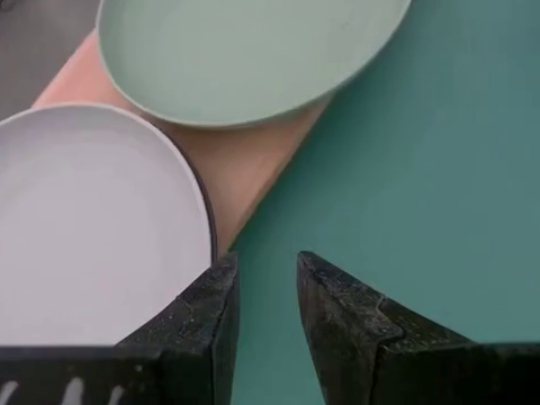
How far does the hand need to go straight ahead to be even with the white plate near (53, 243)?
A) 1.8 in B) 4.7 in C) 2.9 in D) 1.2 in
B
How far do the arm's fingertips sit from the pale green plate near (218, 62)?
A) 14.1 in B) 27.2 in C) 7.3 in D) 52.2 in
C
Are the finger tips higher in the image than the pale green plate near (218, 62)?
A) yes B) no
B
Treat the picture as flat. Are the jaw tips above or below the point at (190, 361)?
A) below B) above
B
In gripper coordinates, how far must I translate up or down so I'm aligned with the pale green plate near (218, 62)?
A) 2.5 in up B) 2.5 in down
A
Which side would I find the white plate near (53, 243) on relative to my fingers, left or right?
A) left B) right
A
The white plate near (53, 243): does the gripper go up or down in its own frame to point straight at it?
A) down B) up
A
